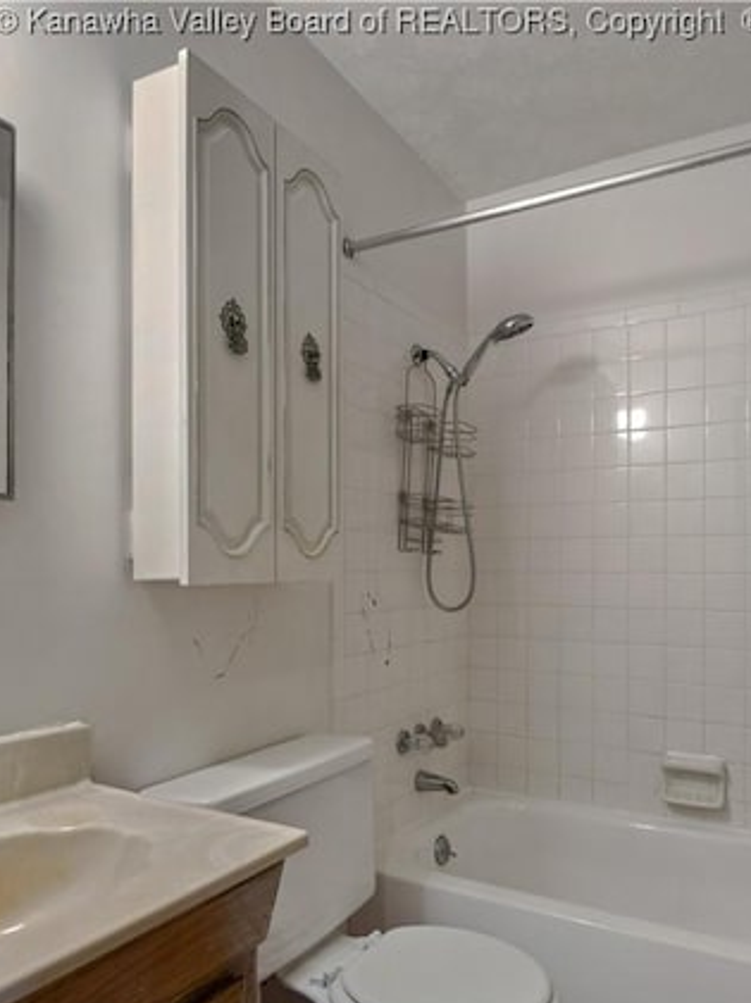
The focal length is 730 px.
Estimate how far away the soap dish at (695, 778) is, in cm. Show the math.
Edge pixels: (661, 781), (729, 781)
Physical span ≈ 20.3 cm
Span in the image = 729 - 661 = 68 px
Distance from the camera = focal length * physical span / span in the image = 730 * 20.3 / 68 = 217.9 cm
